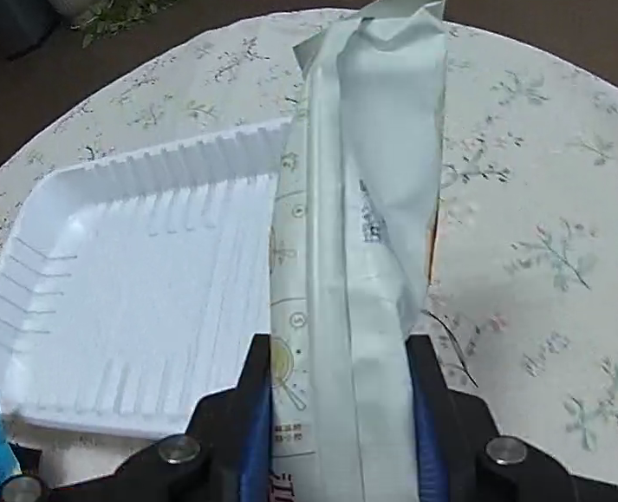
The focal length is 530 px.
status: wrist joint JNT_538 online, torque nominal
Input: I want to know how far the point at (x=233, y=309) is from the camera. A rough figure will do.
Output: 28 cm
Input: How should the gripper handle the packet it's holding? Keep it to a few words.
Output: grip gently, avoid crushing it
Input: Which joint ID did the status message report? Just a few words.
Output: JNT_538
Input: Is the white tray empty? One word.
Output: Yes
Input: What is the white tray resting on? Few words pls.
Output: a floral tablecloth
